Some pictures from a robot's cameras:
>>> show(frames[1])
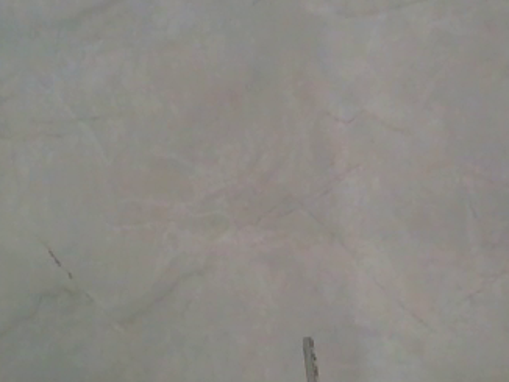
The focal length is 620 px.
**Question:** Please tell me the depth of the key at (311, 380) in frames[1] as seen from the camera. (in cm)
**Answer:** roughly 18.2 cm

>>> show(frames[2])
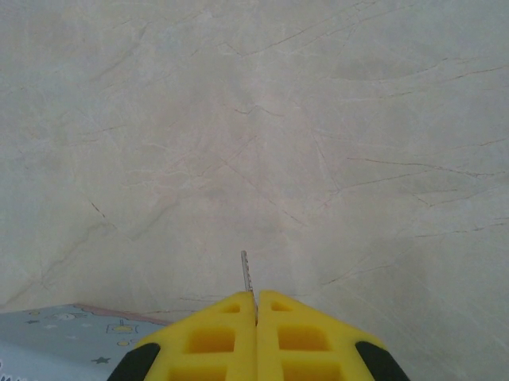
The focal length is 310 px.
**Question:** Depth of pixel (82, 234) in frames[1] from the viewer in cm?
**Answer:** roughly 24.3 cm

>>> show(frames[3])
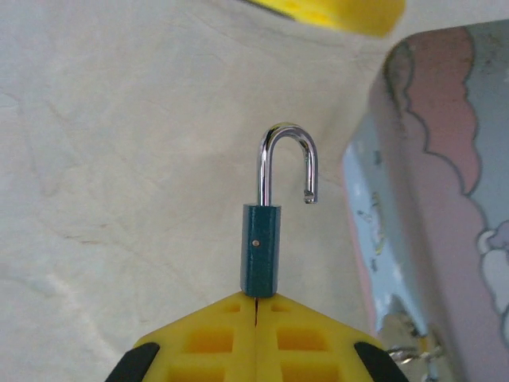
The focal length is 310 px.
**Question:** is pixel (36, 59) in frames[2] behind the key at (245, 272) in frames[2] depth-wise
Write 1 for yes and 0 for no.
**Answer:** 1

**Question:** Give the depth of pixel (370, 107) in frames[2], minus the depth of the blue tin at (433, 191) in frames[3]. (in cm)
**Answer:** 8.4 cm

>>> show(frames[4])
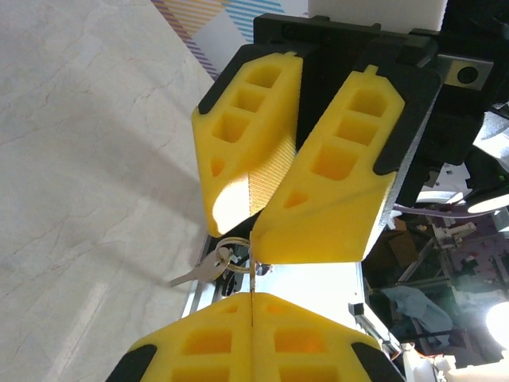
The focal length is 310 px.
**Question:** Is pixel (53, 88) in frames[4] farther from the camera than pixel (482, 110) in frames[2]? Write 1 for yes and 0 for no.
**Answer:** 1

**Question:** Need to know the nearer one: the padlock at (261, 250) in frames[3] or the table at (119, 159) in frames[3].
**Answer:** the padlock

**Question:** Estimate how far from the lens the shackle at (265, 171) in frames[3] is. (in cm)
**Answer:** roughly 9.5 cm

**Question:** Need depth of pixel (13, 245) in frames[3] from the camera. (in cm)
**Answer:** roughly 15.4 cm

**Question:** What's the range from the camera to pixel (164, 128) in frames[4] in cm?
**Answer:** roughly 44.1 cm

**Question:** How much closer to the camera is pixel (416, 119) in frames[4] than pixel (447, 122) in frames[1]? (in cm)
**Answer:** 10.6 cm

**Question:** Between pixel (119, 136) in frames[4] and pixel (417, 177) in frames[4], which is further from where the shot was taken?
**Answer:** pixel (119, 136) in frames[4]

